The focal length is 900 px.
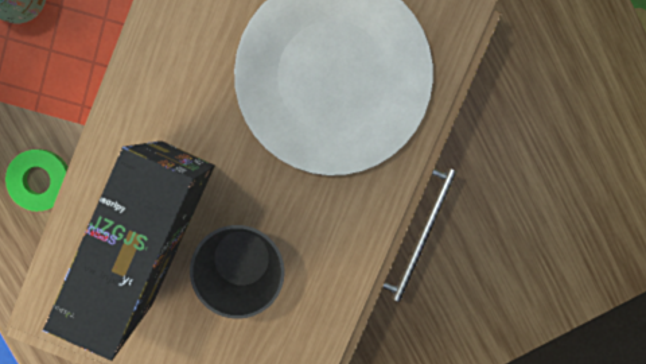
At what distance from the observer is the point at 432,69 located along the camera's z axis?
0.889 meters

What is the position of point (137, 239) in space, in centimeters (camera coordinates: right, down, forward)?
(-13.9, 4.3, 67.2)

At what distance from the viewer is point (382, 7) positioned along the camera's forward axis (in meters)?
0.866

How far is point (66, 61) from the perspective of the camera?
3.365 ft

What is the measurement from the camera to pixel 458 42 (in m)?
0.889

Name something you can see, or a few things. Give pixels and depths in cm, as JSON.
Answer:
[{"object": "cup", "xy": [237, 271], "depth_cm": 89.0}, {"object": "plate", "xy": [333, 74], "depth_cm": 88.2}, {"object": "box", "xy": [128, 246], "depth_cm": 67.2}]

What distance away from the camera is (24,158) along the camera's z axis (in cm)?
101.2

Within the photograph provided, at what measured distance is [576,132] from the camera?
105.6cm

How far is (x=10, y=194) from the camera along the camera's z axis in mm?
1014

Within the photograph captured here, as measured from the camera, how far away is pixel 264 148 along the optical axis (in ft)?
2.912
